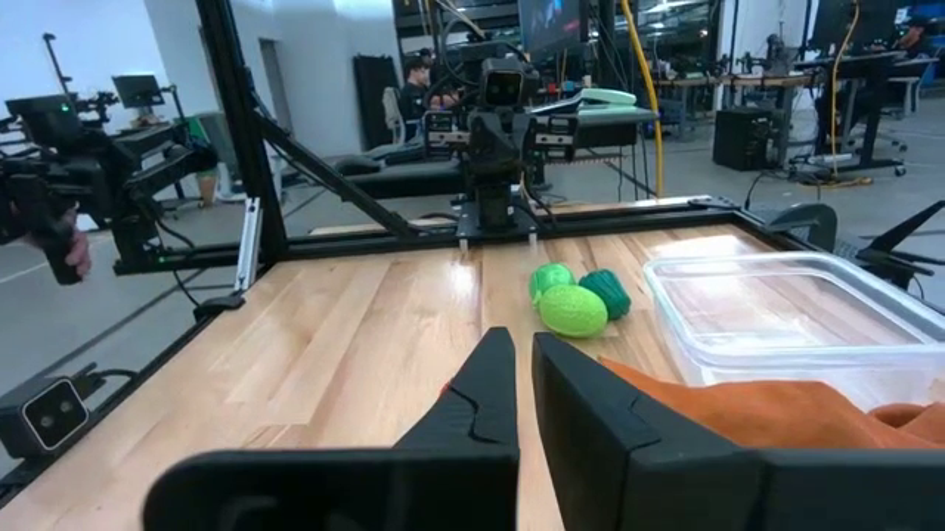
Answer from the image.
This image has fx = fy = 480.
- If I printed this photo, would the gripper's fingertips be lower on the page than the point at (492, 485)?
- No.
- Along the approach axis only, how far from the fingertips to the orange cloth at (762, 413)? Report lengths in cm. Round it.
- 12cm ahead.
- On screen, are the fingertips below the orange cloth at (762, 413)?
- No.
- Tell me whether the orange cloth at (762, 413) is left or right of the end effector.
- Right, as far as I can tell.
